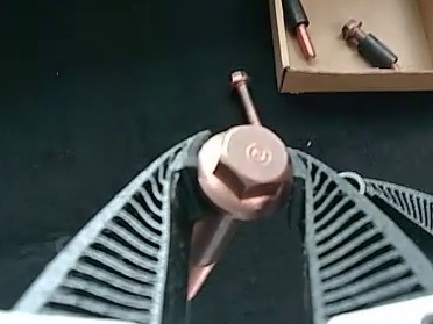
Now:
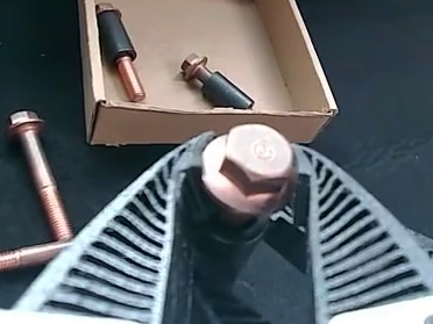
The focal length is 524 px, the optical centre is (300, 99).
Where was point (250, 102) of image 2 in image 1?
[395, 58]
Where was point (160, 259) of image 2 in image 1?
on the gripper
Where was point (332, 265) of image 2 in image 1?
on the gripper
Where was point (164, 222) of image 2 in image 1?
on the gripper
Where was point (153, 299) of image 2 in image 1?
on the gripper
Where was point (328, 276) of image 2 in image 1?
on the gripper
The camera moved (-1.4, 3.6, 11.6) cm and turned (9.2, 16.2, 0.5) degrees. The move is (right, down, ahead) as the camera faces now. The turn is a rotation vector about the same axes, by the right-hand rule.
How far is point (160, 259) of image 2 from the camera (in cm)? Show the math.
Same point in image 1: it moves with the camera, so can't triangulate
Depth by eye ~ 9.0 cm
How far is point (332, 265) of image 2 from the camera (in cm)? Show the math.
Same point in image 1: it moves with the camera, so can't triangulate
Depth by eye ~ 9.2 cm
